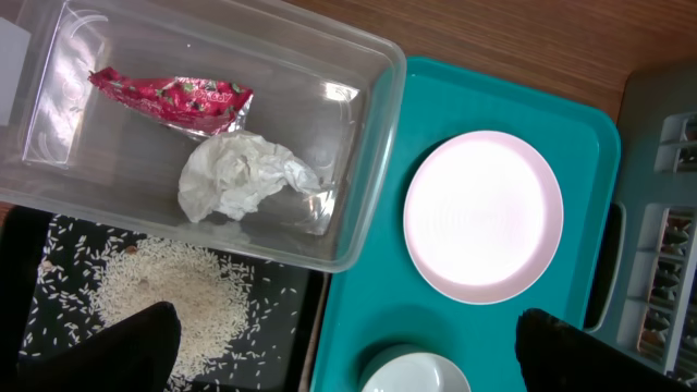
- Compare the depth of the surface at column 436, row 101 and the shiny red snack wrapper at column 168, row 97. Which is farther? Tell me briefly.
- The surface at column 436, row 101, I'd say.
- How far is it from the shiny red snack wrapper at column 168, row 97 over to the surface at column 454, row 21 in centimeters? Tell me briefly.
- About 30.8cm apart.
- Can you tell if the surface at column 487, row 107 is more than 70cm away from the camera? Write 1 for yes and 0 for no.
- 0
- Give the depth of the crumpled white paper napkin at column 242, row 173 relative to the camera. Report lengths in centimeters. Tell me briefly.
- Roughly 32.7cm from the viewpoint.
- The surface at column 526, row 46 is how far from the camera in centimeters? Tell me briefly.
- Approximately 40.7cm.
- Need the closer of the surface at column 391, row 64 and the surface at column 454, row 21 to the camera. Answer in a sentence.
- It's the surface at column 391, row 64.
- Which one is deeper in the image, the surface at column 449, row 197 or the surface at column 145, row 89? Answer in a sentence.
- I'd go with the surface at column 449, row 197.
